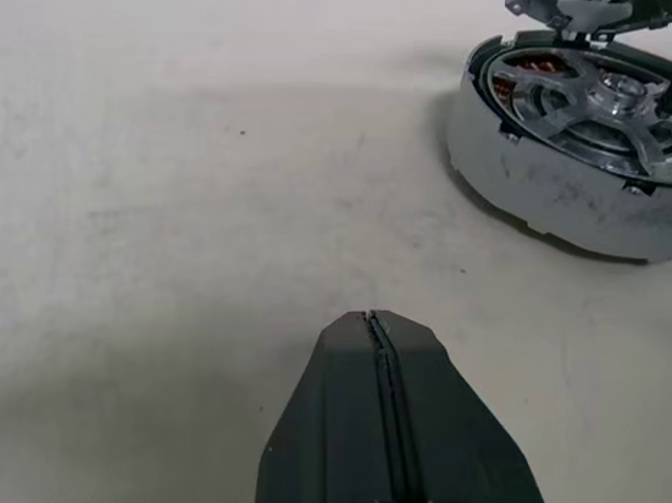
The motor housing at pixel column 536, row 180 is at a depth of 14.9 centimetres.
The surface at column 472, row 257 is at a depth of 14.8 centimetres.
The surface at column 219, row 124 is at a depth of 17.4 centimetres.
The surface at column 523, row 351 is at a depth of 12.6 centimetres.
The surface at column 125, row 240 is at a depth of 13.8 centimetres.
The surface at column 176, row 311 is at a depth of 12.5 centimetres.
